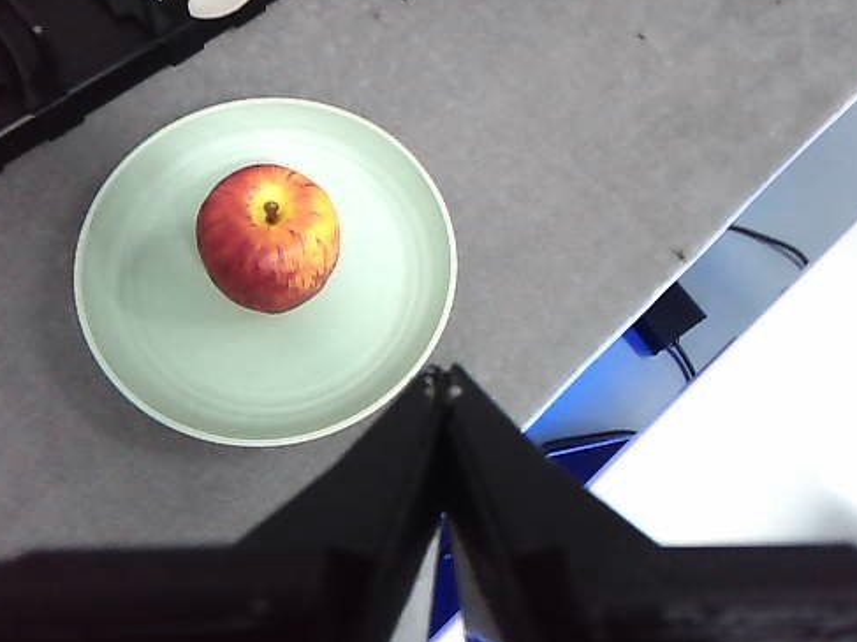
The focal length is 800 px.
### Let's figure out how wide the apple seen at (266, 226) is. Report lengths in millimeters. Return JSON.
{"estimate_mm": 71}

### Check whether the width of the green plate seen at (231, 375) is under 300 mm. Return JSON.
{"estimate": true}

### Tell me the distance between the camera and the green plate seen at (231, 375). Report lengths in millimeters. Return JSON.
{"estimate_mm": 422}

